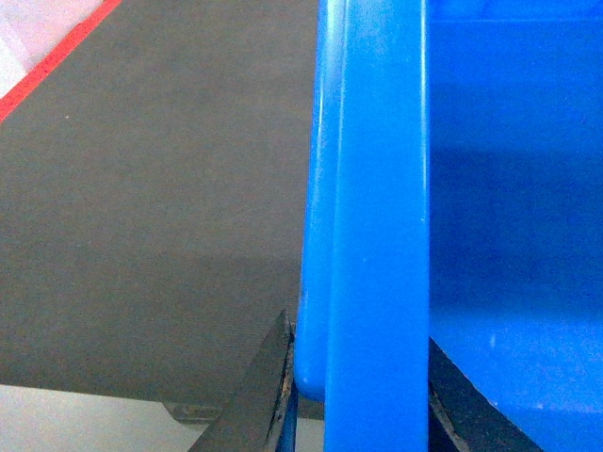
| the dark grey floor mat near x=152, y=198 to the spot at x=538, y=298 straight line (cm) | 39 |
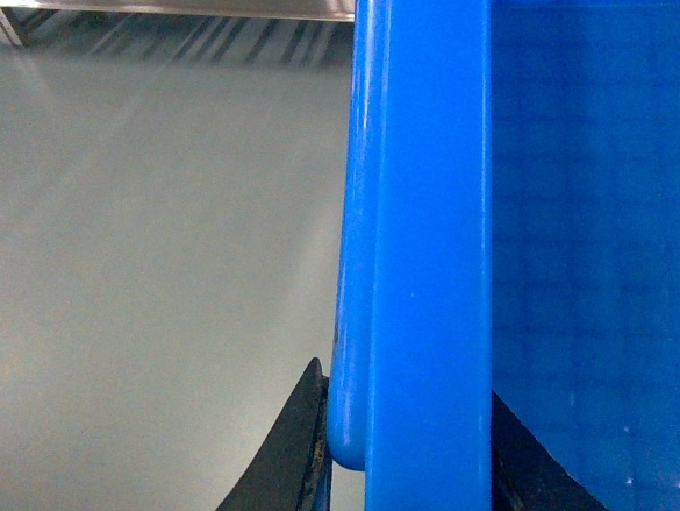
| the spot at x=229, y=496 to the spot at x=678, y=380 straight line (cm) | 21 |
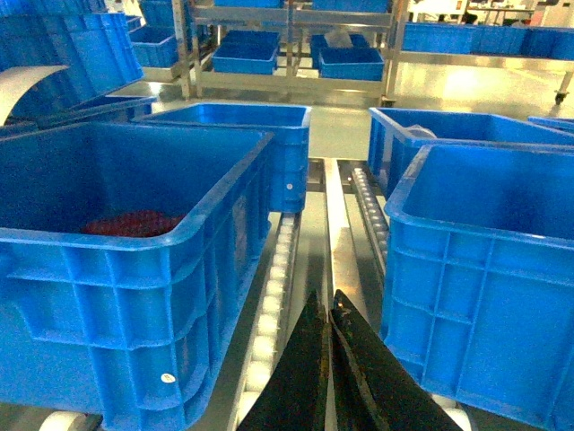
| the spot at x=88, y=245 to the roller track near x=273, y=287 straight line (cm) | 30 |
